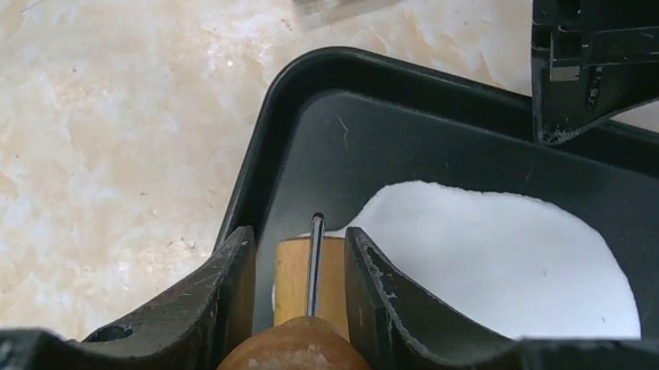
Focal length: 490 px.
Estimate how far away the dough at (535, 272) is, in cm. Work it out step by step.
Physical size ≈ 14.2 cm
Endpoints: (376, 193), (640, 325)
Size in pixels = √((640 − 376)² + (325 − 193)²) = 295 px
Depth = focal length × physical size / size in pixels = 490 × 14.2 / 295 = 23.6 cm
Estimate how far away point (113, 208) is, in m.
0.261
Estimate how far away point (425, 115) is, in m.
0.269
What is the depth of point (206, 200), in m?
0.261
